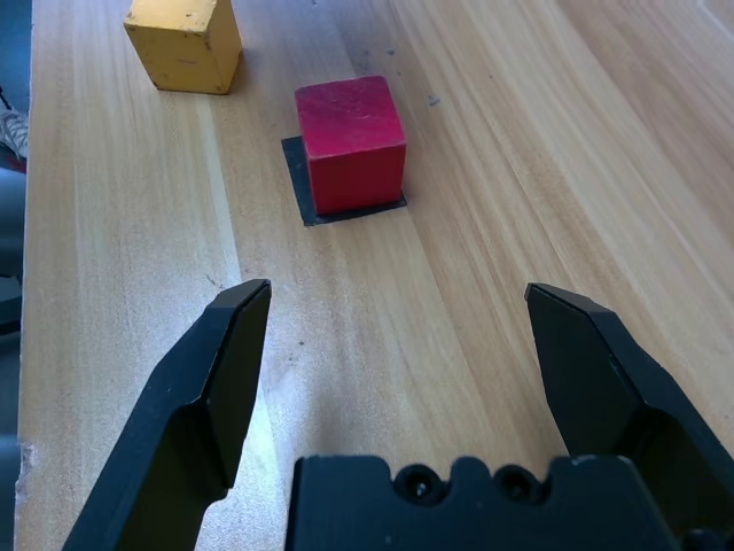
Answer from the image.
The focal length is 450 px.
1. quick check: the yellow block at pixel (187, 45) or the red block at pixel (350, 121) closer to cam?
The red block sits closer.
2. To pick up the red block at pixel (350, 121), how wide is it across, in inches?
1.6 inches or so.
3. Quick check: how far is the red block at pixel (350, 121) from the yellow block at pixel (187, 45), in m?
About 0.100 meters.
